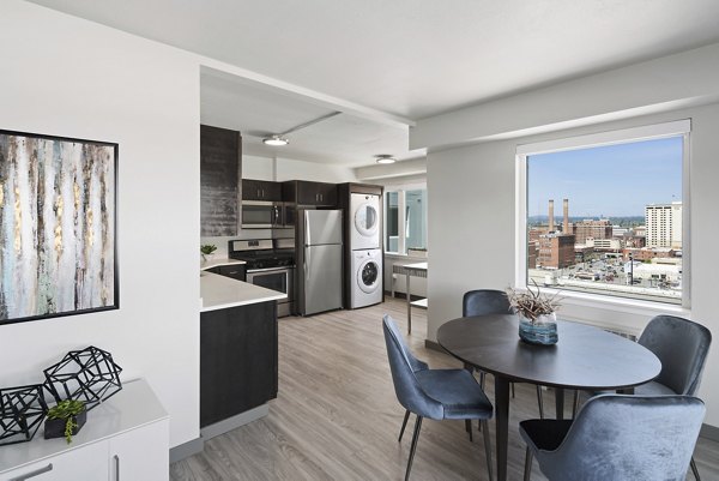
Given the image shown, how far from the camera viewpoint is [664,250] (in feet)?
8.71

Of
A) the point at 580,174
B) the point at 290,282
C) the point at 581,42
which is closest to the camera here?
the point at 581,42

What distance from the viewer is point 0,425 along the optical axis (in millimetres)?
1440

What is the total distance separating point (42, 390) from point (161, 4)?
188 cm

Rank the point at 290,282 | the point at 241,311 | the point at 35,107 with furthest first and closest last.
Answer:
the point at 290,282, the point at 241,311, the point at 35,107

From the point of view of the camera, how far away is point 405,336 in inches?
177

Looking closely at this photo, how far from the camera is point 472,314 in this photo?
2.86 metres

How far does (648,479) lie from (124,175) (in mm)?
2678

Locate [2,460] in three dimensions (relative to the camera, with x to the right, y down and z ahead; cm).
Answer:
(-133, 82, 132)

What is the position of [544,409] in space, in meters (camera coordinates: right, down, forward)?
(1.43, 1.30, 2.75)

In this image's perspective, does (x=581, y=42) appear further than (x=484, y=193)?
No

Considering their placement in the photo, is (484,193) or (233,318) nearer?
(233,318)

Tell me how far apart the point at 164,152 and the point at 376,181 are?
547cm

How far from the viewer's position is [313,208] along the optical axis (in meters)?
5.82

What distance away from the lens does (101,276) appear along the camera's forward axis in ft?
6.14

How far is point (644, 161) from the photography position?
8.97 ft

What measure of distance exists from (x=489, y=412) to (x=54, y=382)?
7.00 feet

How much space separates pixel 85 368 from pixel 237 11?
1.89 meters

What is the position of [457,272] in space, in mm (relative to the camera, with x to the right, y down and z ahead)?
(1023, 339, 3732)

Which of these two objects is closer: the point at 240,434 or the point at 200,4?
the point at 200,4

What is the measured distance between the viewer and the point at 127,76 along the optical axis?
1.95 meters

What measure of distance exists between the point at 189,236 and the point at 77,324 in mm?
705

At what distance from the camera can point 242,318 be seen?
2529 millimetres
